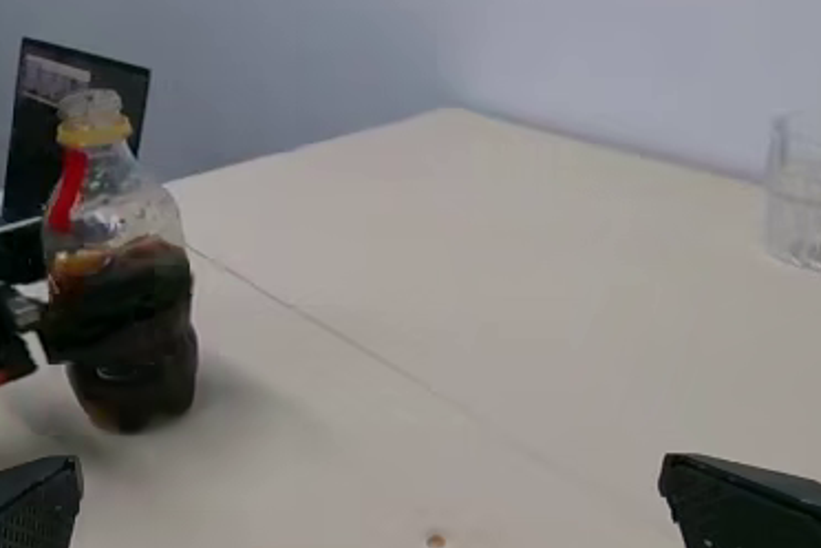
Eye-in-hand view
Prompt: Actual length of the bottle, please. Give it in m. Tell me briefly.
Response: Roughly 0.146 meters.

Prompt: I'm curious how wide the bottle is. Give it in m. Tell me briefly.
Response: Looks like 0.060 meters.

